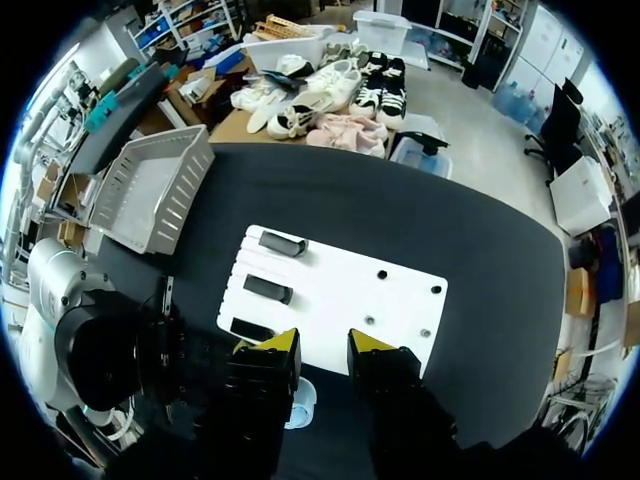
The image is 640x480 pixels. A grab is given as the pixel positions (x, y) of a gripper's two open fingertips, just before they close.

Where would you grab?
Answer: [[280, 263], [290, 232]]

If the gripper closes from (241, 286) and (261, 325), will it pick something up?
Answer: No

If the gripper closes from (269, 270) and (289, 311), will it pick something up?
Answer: Yes

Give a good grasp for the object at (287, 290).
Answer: [[267, 305], [277, 274]]

